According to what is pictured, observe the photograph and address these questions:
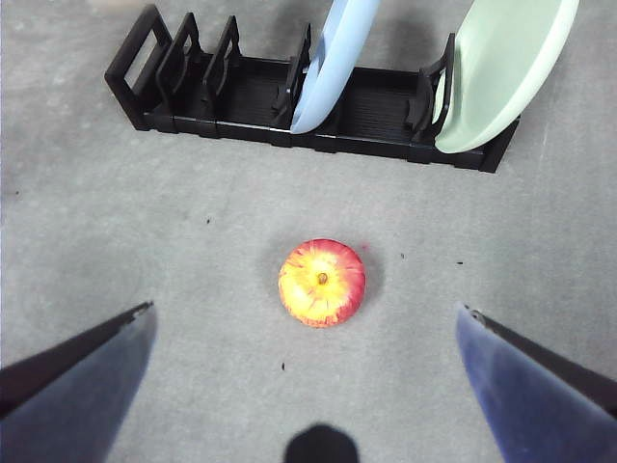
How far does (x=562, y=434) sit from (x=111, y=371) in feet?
0.322

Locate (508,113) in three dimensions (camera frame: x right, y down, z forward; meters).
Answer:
(0.148, -0.090, 0.335)

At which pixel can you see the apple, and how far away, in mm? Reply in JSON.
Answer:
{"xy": [322, 284], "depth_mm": 340}

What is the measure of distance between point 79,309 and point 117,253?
61mm

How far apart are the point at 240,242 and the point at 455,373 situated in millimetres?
228

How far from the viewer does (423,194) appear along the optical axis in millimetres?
443

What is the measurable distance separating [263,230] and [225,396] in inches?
6.20

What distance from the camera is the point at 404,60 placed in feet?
1.755

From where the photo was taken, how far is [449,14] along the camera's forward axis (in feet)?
1.867

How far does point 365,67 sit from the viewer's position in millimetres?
532

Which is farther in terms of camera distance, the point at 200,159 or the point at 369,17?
the point at 200,159

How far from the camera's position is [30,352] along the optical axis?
0.386 m

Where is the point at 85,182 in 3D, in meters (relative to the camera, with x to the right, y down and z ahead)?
(-0.248, -0.051, 0.469)

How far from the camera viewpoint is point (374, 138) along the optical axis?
0.455m

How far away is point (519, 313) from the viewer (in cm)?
38.1

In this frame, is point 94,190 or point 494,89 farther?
point 94,190

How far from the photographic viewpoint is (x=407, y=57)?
0.537m

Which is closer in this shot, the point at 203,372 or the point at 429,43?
the point at 203,372
